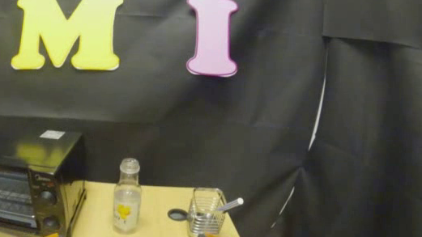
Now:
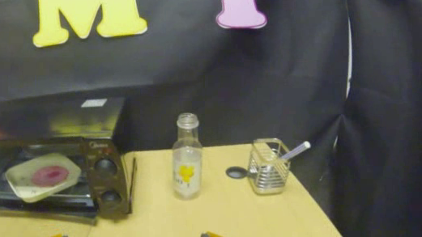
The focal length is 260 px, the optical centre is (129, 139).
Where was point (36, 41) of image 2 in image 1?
[14, 63]
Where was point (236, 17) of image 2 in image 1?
[206, 63]
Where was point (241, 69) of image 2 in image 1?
[204, 113]
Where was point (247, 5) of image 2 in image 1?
[220, 51]
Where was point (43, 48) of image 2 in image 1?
[19, 70]
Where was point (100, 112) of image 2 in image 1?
[59, 143]
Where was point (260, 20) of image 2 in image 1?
[230, 69]
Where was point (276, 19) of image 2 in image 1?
[249, 68]
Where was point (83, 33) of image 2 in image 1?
[58, 62]
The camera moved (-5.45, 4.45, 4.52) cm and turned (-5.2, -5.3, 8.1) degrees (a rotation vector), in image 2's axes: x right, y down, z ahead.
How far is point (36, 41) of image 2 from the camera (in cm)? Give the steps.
Match in image 1: (14, 63)
Lens distortion: too large to triangulate
Depth ≈ 70.2 cm
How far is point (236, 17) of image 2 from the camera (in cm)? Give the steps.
Match in image 1: (206, 63)
Lens distortion: too large to triangulate
Depth ≈ 65.5 cm
